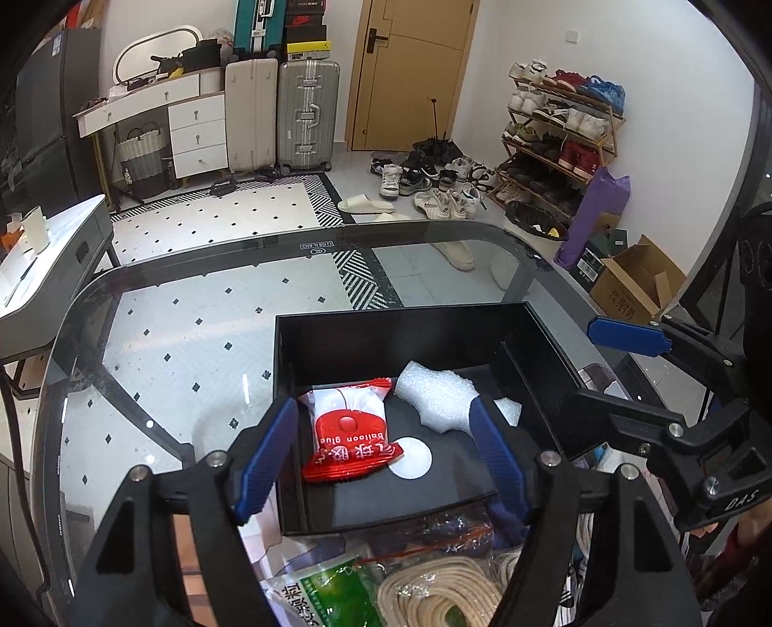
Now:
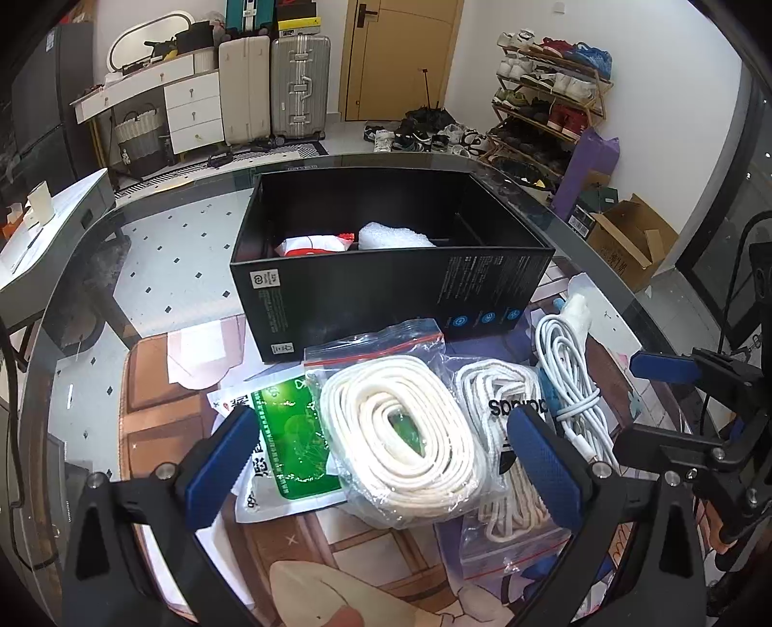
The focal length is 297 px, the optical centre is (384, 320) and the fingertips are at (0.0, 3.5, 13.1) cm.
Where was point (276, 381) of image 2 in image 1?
[324, 567]
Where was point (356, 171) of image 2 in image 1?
[392, 312]
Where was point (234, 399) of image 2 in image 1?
[285, 588]
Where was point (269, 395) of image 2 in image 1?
[320, 583]
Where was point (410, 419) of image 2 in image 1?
[465, 620]
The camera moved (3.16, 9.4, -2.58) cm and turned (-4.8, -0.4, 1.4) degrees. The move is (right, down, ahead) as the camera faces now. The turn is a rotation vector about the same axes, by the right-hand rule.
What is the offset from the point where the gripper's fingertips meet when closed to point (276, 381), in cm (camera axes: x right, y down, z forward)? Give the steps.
Match in image 1: (324, 567)
Lens distortion: too large to triangulate
Estimated depth ≈ 15.6 cm
Right of the camera ≈ -6.1 cm
Down from the camera ≈ 3.4 cm
From the fingertips = (right, down, depth) − fingertips = (-6.1, 3.4, 15.6) − (0.0, 3.5, 13.1) = (-6.1, -0.1, 2.5) cm
If I closed now, would that point be between the fingertips? no
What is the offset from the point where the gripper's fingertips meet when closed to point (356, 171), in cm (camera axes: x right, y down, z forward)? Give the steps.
Match in image 1: (392, 312)
Lens distortion: too large to triangulate
Estimated depth ≈ 20.5 cm
Right of the camera ≈ -2.2 cm
Down from the camera ≈ -11.3 cm
From the fingertips = (right, down, depth) − fingertips = (-2.2, -11.3, 20.5) − (0.0, 3.5, 13.1) = (-2.2, -14.8, 7.4) cm
If I closed now, would that point be between the fingertips? no
